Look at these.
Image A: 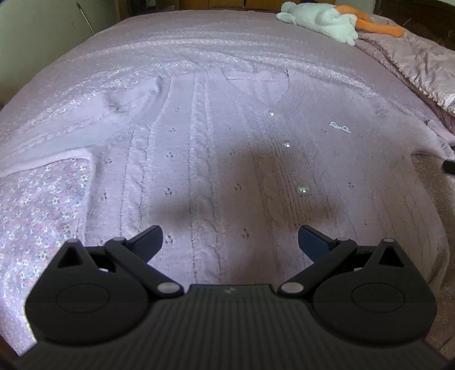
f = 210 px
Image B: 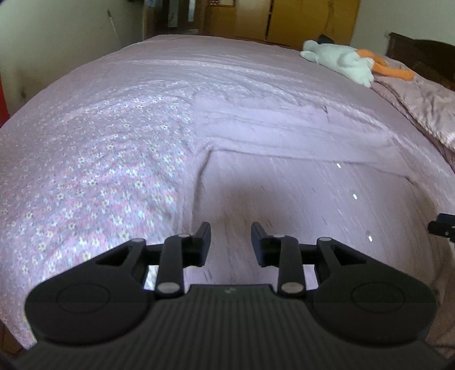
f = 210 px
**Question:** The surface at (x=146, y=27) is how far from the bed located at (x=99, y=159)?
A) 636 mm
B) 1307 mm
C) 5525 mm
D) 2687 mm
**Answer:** D

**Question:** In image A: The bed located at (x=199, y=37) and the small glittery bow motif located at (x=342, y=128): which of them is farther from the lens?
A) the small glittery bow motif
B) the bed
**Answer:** B

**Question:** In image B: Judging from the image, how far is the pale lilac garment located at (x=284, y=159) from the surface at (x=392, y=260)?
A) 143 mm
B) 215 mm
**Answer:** B

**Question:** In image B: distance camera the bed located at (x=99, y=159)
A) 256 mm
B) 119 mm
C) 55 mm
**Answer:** A

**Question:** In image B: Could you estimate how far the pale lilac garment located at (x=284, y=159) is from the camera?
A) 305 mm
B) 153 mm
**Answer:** A

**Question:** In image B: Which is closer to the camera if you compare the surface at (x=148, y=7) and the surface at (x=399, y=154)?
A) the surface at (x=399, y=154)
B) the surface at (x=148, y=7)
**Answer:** A

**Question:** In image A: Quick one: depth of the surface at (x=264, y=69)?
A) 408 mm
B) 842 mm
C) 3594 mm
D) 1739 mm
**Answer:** A

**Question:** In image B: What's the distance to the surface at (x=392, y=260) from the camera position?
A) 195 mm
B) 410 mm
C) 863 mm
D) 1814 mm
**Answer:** A

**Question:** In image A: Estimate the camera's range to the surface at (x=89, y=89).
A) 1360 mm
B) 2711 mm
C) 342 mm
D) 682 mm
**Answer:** C

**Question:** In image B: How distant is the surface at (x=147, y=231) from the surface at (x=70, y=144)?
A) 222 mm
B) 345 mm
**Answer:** A

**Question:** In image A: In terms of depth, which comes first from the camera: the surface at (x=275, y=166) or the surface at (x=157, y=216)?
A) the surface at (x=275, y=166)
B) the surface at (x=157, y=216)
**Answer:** B

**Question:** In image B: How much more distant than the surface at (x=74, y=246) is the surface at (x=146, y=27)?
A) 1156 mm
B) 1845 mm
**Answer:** B

